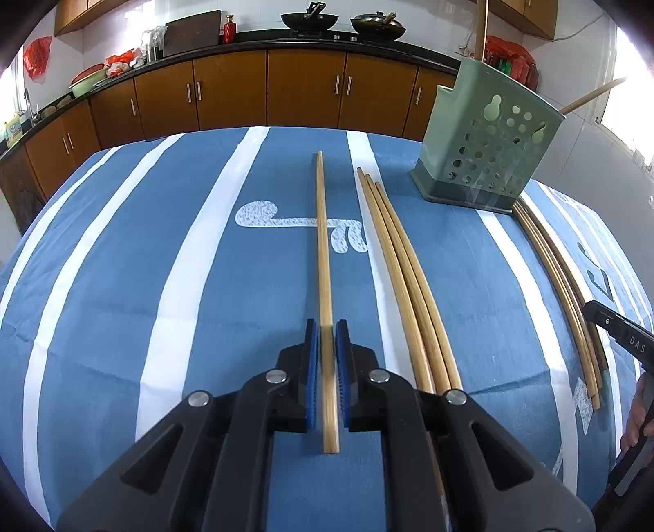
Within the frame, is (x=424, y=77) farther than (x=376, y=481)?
Yes

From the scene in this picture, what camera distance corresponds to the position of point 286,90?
1.007m

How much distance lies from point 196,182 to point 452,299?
0.780 feet

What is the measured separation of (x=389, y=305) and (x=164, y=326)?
5.23 inches

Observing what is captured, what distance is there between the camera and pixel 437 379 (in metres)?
0.113

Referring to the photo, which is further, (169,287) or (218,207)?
(218,207)

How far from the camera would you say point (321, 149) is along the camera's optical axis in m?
0.264

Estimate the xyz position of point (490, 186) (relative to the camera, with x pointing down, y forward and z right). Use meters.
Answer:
(-0.083, 0.209, 0.170)

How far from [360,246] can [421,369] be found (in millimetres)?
91

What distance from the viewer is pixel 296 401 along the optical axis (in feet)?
0.228

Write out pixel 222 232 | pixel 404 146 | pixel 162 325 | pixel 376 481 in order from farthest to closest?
pixel 404 146 → pixel 222 232 → pixel 162 325 → pixel 376 481

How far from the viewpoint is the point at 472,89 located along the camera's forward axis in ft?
0.426

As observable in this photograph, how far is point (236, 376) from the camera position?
110 mm

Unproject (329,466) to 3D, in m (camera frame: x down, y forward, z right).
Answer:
(0.089, 0.086, 0.001)

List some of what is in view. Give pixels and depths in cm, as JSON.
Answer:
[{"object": "green perforated holder", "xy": [486, 143], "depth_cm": 16.9}, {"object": "single wooden chopstick", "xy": [322, 245], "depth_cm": 16.4}]

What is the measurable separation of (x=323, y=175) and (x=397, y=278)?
128 mm

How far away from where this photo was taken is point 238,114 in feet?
3.508

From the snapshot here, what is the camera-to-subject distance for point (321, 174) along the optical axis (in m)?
0.222
